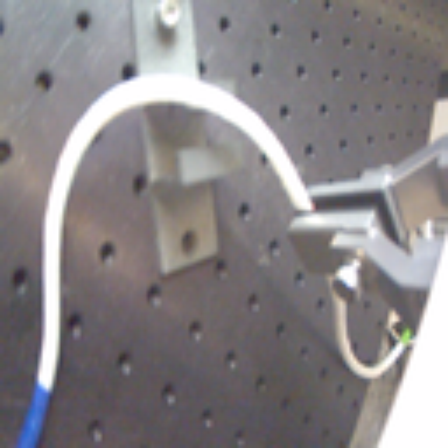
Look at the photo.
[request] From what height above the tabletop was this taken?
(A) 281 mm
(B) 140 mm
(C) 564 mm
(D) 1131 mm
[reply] B
